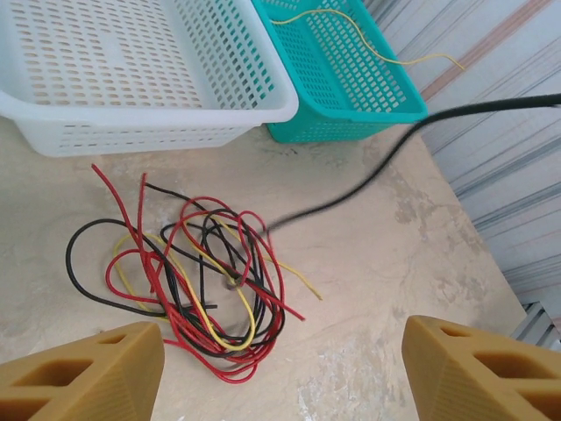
Weighing the point at (x=406, y=300) against the point at (x=195, y=355) for camera distance, the nearer is the point at (x=195, y=355).
Measured in 3D, the distance from the point at (x=472, y=374) to the point at (x=531, y=90) is 735 mm.
The distance from the camera to the point at (x=531, y=90) is 611 mm.
